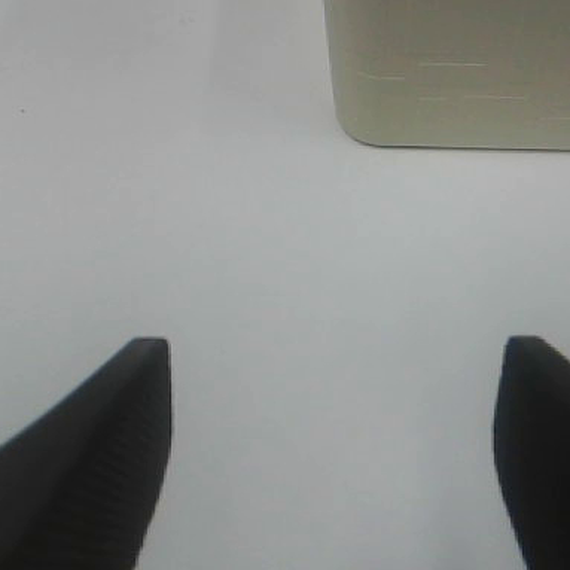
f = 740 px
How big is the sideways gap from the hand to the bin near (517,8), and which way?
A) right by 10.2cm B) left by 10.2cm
A
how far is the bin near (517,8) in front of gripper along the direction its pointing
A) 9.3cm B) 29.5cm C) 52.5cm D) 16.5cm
B
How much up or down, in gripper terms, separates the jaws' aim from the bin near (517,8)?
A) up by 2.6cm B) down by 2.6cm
A
